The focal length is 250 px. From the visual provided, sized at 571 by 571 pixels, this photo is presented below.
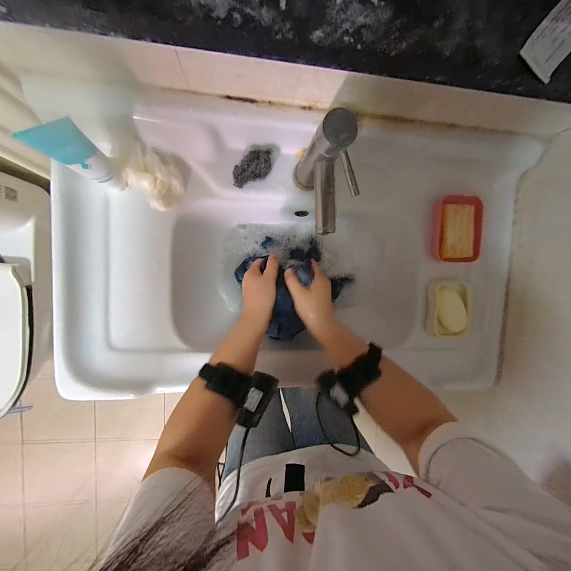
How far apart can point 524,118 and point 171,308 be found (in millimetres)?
694

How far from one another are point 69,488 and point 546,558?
179.9 cm

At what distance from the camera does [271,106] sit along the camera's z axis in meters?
0.375

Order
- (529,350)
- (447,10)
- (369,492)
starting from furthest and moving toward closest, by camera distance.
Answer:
(529,350), (369,492), (447,10)

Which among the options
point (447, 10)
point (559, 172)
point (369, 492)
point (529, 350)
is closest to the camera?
point (447, 10)

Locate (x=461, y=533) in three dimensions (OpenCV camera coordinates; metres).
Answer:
(0.137, 0.193, 0.192)

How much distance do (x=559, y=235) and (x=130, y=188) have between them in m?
0.739

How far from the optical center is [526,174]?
459mm

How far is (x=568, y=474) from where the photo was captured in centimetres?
39.2

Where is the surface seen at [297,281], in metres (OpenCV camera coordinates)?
(0.019, -0.007, 0.389)

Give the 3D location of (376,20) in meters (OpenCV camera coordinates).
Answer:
(0.059, -0.172, 0.159)

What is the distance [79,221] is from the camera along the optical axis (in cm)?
40.3

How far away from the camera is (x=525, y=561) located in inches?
6.36

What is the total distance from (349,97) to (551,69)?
245 millimetres

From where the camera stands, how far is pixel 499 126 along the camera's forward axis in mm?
422

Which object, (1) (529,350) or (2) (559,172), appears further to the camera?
(1) (529,350)

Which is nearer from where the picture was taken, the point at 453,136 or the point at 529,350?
the point at 453,136

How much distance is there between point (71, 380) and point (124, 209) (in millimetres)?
297

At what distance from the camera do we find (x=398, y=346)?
0.536 metres

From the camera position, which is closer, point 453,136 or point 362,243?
point 453,136

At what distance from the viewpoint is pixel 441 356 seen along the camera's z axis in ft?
1.685

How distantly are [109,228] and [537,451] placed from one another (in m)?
0.856

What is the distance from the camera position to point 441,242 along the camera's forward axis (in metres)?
0.496
